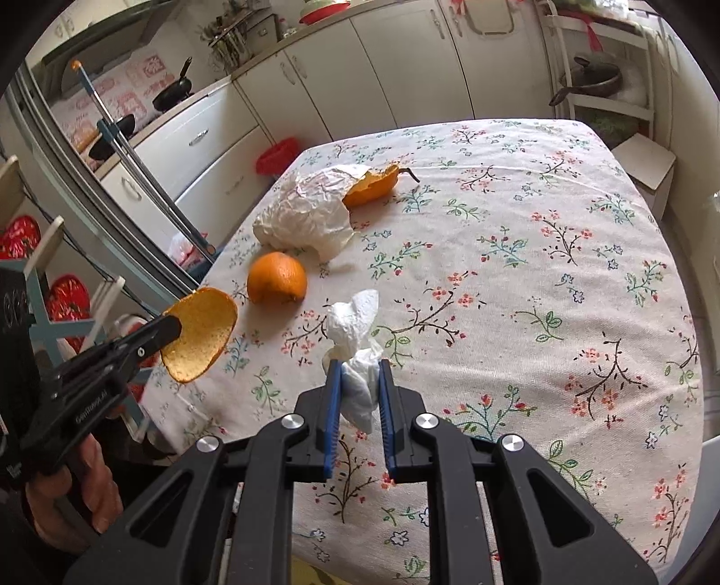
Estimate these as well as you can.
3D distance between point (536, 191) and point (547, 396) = 17 cm.
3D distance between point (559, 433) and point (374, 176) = 25 cm.
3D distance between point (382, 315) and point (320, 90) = 131 cm.
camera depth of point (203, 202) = 121 cm.
